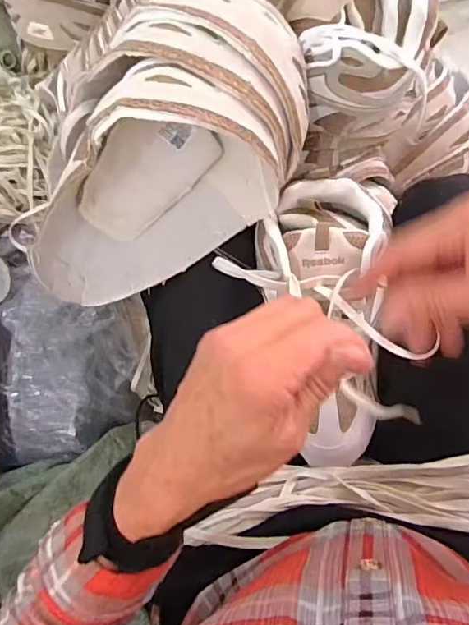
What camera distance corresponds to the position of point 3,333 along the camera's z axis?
2.344ft

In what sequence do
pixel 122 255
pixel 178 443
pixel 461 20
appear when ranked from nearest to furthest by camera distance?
1. pixel 178 443
2. pixel 122 255
3. pixel 461 20

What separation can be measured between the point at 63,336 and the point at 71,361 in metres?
0.040

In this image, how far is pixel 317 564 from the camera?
300mm

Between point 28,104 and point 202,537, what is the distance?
0.693 metres

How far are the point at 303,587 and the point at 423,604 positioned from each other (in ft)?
0.211

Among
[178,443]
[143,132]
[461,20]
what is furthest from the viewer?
[461,20]

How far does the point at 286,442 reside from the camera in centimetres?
22.6

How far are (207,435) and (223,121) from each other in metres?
0.210

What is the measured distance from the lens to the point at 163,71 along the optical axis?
0.322m

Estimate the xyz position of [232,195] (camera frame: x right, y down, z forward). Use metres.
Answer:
(-0.002, -0.103, 0.427)

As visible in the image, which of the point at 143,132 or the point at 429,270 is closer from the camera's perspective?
the point at 429,270

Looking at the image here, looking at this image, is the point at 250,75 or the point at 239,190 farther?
the point at 239,190

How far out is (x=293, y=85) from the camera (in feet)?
1.199

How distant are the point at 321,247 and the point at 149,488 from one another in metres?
0.236

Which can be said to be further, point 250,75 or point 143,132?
point 143,132

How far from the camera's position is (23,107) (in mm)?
774

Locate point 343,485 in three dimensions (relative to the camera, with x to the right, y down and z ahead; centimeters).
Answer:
(9.1, 14.3, 41.1)

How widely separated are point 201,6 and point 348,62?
0.398ft

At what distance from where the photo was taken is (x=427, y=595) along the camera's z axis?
252 mm

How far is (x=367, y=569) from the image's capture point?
283 mm

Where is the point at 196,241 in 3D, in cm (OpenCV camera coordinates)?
(-3.3, -6.3, 43.4)

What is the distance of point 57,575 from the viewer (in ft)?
0.907
